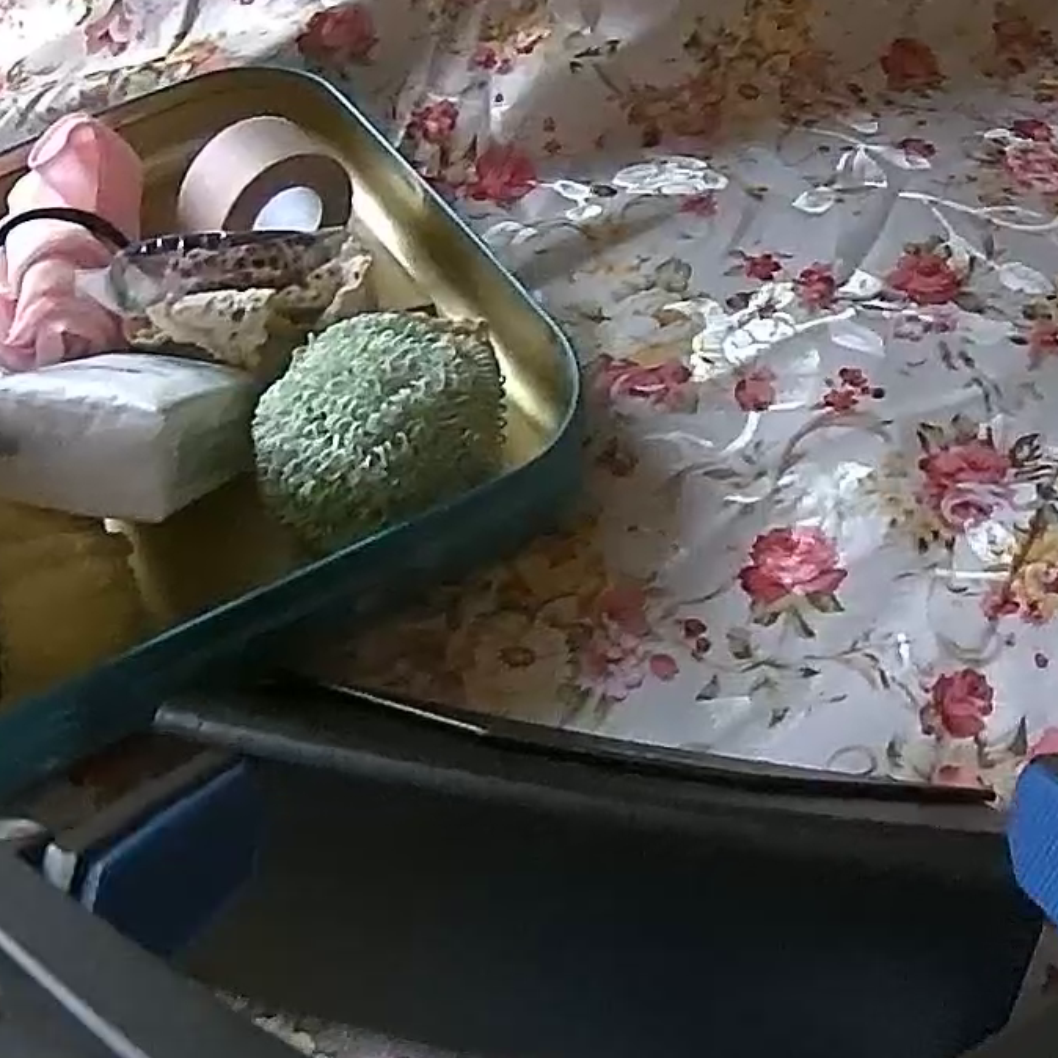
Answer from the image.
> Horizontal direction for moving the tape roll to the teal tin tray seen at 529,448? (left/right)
right
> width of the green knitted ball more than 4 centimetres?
yep
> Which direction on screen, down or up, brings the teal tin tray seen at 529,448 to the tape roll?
up
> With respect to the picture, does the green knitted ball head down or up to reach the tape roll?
up
